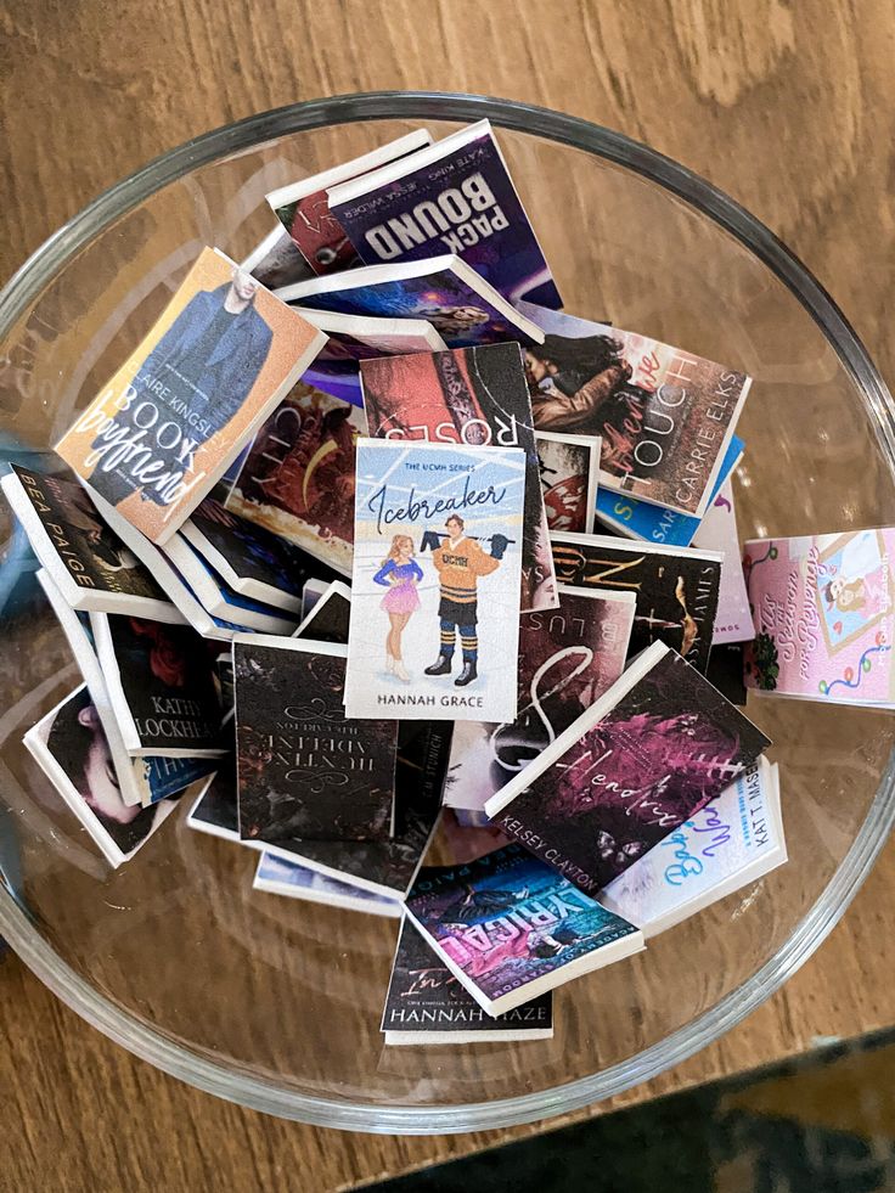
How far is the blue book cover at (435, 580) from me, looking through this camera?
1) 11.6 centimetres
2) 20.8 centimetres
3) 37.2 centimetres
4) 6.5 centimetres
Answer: 2
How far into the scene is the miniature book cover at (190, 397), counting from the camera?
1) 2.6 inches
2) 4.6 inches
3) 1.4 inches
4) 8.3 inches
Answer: 4
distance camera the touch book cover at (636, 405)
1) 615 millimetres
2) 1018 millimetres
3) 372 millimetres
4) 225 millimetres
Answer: 4
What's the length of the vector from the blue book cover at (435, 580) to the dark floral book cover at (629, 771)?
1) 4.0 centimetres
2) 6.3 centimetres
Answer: 1
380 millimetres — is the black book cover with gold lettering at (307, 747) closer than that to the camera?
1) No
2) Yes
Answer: 2
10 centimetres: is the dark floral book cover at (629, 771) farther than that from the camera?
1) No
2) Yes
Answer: 2
